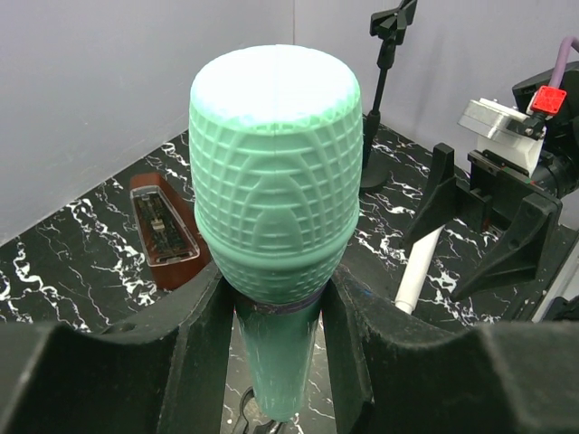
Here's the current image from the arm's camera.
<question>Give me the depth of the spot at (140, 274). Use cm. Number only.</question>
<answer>59.6</answer>
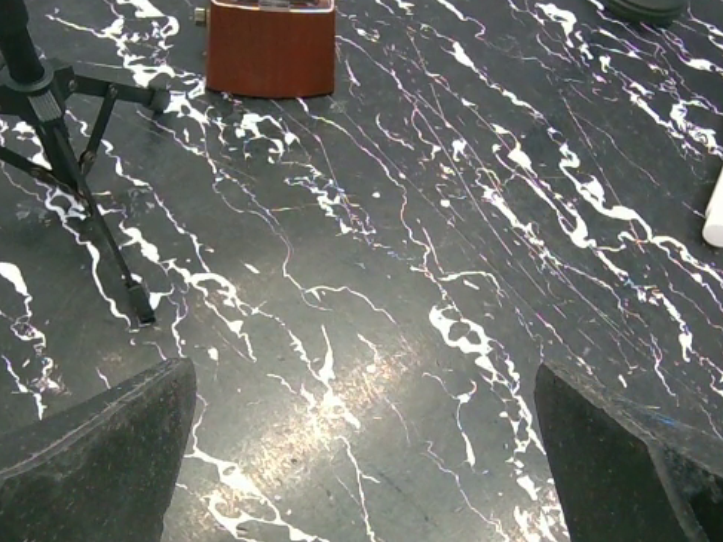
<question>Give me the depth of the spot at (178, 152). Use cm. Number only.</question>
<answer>39.3</answer>
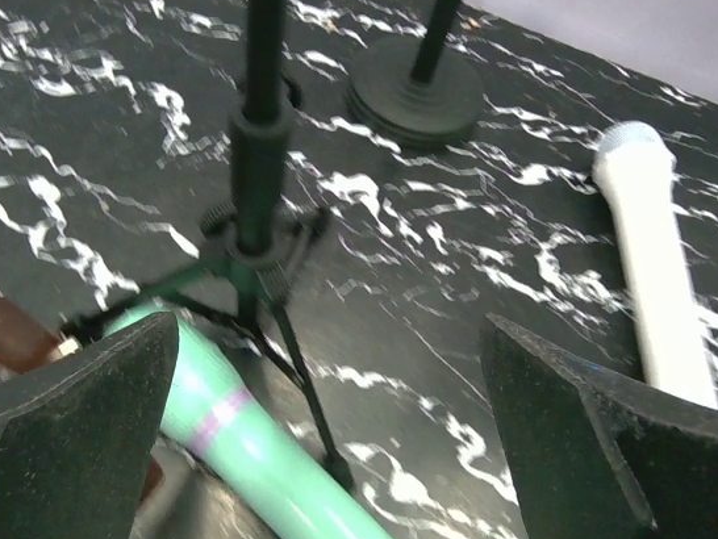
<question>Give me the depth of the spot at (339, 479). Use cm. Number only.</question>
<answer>25.5</answer>
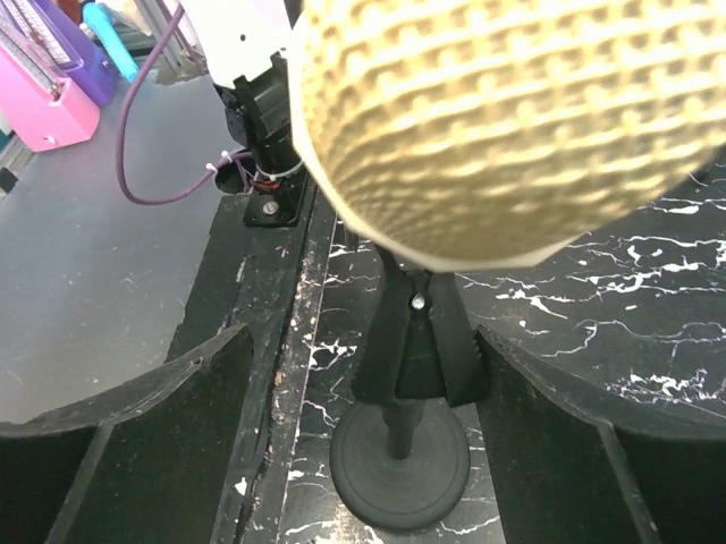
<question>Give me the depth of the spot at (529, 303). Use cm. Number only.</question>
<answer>41.5</answer>
